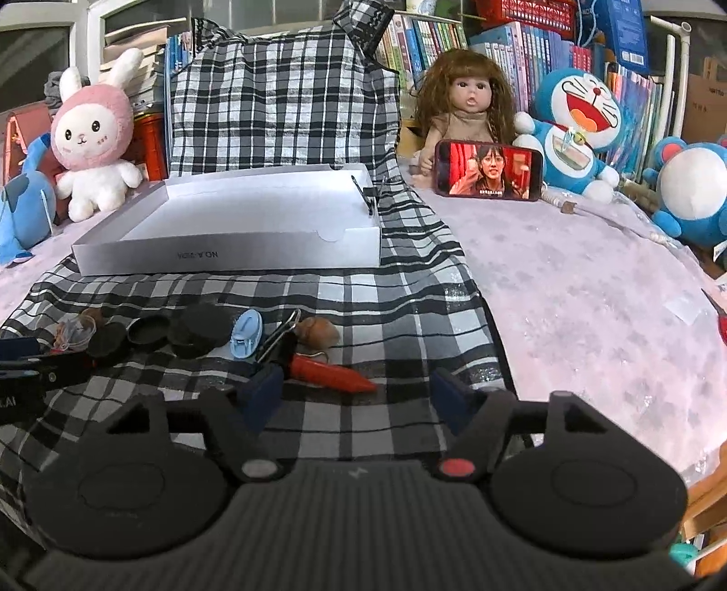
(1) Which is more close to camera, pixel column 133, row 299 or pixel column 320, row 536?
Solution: pixel column 320, row 536
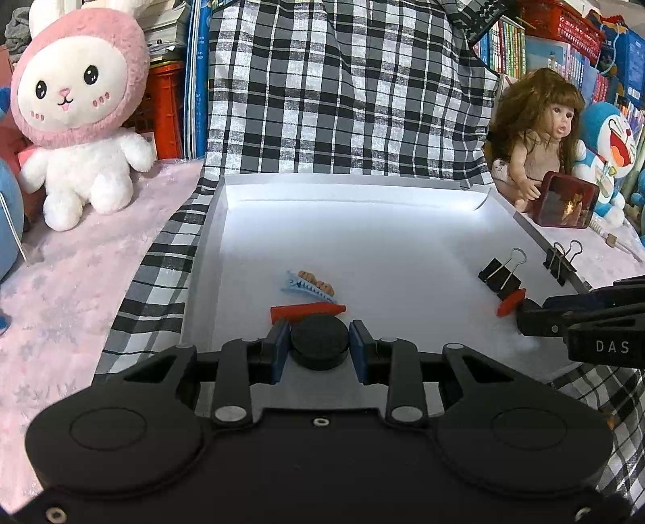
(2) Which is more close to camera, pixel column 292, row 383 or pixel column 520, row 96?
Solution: pixel column 292, row 383
